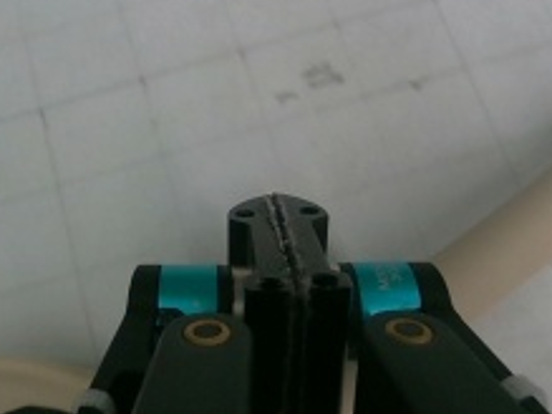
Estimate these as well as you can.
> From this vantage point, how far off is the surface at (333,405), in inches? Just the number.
2.9
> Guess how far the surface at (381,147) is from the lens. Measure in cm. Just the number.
12.3
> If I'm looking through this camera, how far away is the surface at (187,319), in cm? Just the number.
6.7
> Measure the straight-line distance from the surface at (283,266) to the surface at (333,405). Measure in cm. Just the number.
2.0
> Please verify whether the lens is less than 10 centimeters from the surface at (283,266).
Yes
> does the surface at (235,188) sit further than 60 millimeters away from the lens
Yes
